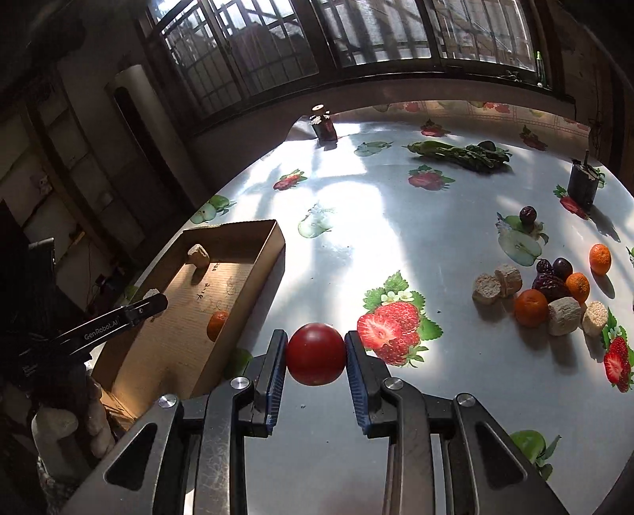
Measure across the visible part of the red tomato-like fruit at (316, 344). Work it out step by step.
Real span ~ 3.0 cm
Edge pixels: (316, 322), (316, 386)
Span in the image = 386 - 322 = 64 px
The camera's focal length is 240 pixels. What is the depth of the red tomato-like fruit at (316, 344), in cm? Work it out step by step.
Distance = focal length * real span / span in the image = 240 * 3.0 / 64 = 11.2 cm
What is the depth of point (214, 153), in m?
1.658
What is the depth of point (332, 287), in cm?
24.3
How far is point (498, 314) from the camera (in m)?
0.164
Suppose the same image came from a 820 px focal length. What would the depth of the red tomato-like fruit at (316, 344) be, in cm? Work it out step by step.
Distance = focal length * real span / span in the image = 820 * 3.0 / 64 = 38.4 cm
